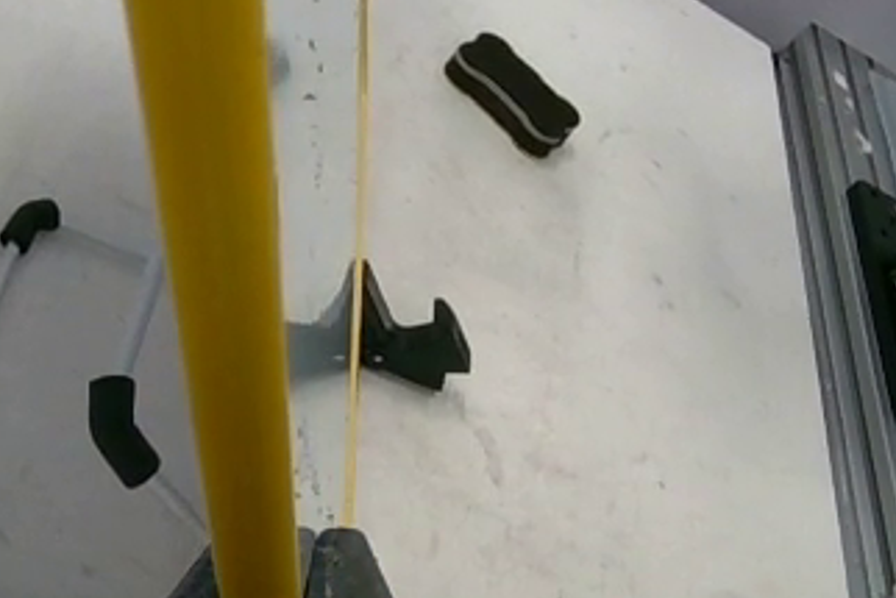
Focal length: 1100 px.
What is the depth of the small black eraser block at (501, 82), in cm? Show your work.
Real size ~ 7.2 cm
Endpoints: (463, 46), (563, 142)
Size in the image = sqrt((563 - 463)**2 + (142 - 46)**2) = 139 px
Distance from the camera = focal length * real size / size in the image = 1100 * 7.2 / 139 = 57.0 cm
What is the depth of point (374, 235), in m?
0.471
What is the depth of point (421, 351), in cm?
42.3
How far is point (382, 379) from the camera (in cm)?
42.6
